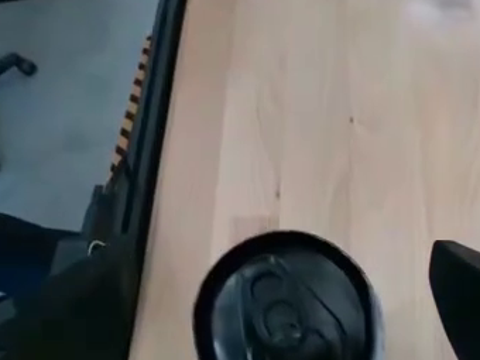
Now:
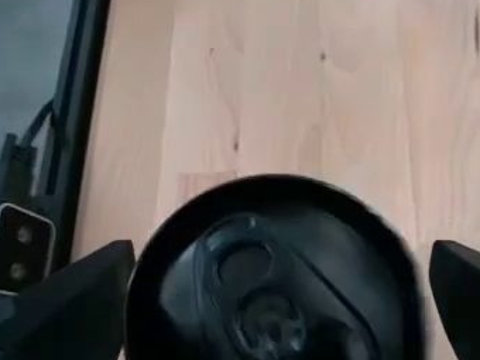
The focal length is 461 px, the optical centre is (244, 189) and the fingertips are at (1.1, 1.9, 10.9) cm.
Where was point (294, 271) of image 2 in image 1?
[298, 291]
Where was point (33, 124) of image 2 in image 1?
[113, 176]
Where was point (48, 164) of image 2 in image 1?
[123, 208]
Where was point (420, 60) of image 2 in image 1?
[435, 122]
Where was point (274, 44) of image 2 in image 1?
[311, 109]
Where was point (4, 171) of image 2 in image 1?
[94, 215]
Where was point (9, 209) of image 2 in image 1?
[97, 246]
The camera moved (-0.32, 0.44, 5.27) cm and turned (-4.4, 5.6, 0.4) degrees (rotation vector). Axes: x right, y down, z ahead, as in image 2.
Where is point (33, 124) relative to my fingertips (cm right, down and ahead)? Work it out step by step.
Match in image 1: (113, 176)
Lens distortion: small
Corrected for the turn = (113, 176) rotated by (4.4, -5.6, -0.4) degrees = (62, 140)
Shift in x = 62 - 33 = 29 px
Pixels from centre = 62 - 244 = -182 px
Depth = (focal length * move right - pixels from centre * move ahead) / shift = (461 * (-0.32) - (-182) * 5.27) / 29 = (-147.52 - (-959.14)) / 29 = 811.62 / 29 = 28.0 cm
Right of the camera ~ -13.0 cm
Down from the camera ~ -4.0 cm
Offset = (right, down, depth) - fingertips = (-13.0, -4.0, 28.0) - (1.1, 1.9, 10.9) = (-14.1, -5.9, 17.1) cm
Between the fingers? no
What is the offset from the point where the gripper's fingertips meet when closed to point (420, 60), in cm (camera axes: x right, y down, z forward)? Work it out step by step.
Match in image 1: (435, 122)
Lens distortion: small
Corrected for the turn = (435, 122) rotated by (4.4, -5.6, -0.4) degrees = (386, 87)
Shift in x = 386 - 420 = -34 px
Pixels from centre = 386 - 244 = 142 px
Depth = (focal length * move right - pixels from centre * move ahead) / shift = (461 * (-0.32) - 142 * 5.27) / (-34) = (-147.52 - 748.34) / (-34) = -895.86 / (-34) = 26.3 cm
Right of the camera = (x - centre x) * depth / focal length = (420 - 244) * 26.3 / 461 = 10.0 cm
Down from the camera = (y - centre y) * depth / focal length = (60 - 189) * 26.3 / 461 = -7.4 cm
Offset = (right, down, depth) - fingertips = (10.0, -7.4, 26.3) - (1.1, 1.9, 10.9) = (8.9, -9.3, 15.4) cm
Between the fingers? no
